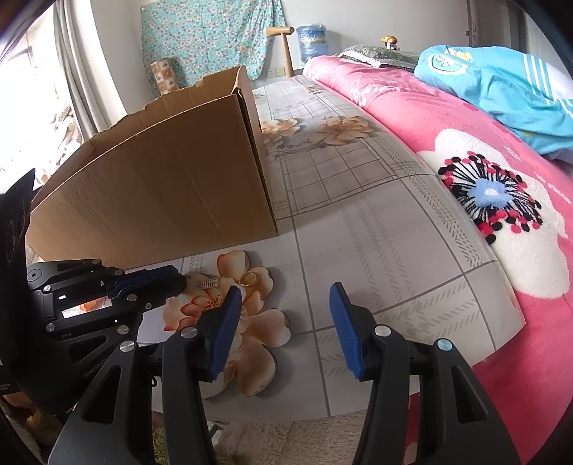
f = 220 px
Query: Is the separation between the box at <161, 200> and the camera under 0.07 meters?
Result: no
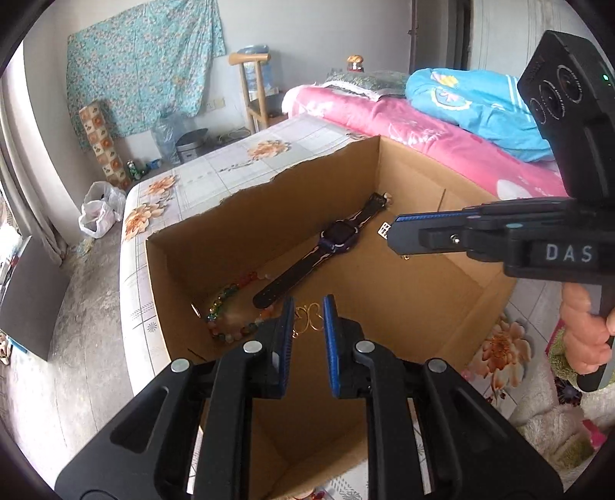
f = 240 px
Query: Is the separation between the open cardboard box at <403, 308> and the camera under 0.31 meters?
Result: yes
